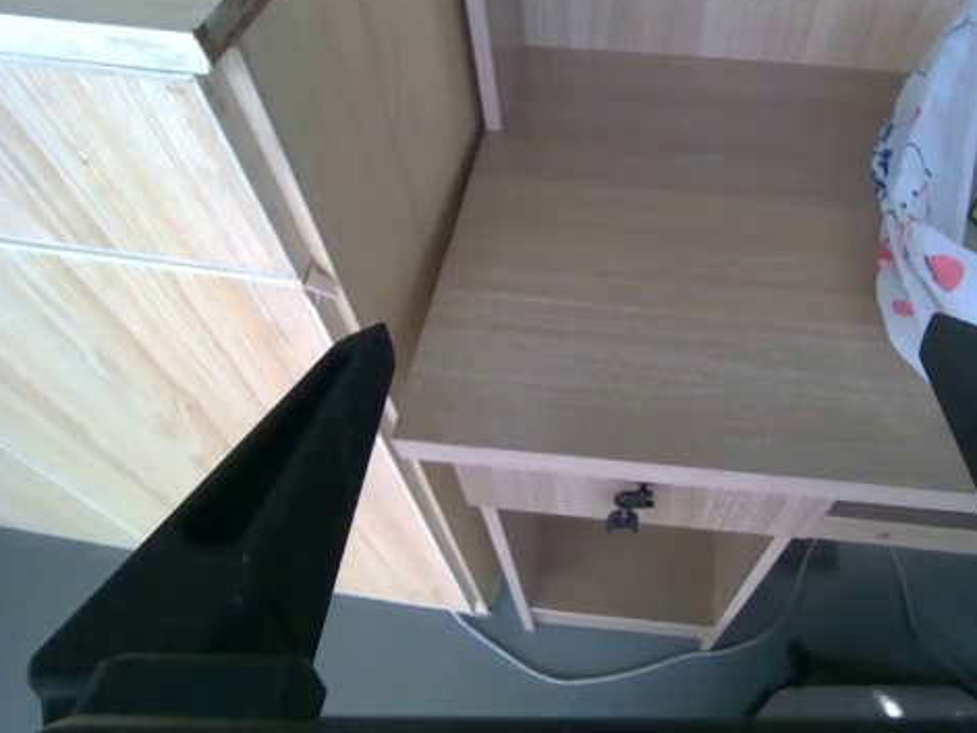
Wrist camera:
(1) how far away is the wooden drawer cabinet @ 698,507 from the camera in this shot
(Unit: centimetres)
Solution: About 54 cm.
